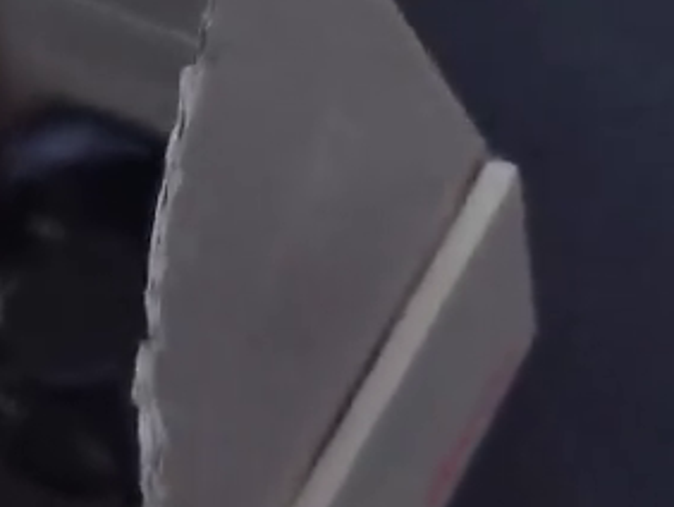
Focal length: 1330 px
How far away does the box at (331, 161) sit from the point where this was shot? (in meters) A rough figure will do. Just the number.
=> 0.20
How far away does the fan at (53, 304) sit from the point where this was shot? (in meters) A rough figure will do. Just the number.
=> 0.36
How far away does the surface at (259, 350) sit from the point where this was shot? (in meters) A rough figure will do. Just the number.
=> 0.20
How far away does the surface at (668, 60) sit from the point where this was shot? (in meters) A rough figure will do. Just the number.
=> 0.37
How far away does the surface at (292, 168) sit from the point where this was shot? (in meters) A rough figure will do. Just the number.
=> 0.19
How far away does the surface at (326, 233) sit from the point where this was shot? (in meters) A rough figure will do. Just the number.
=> 0.21
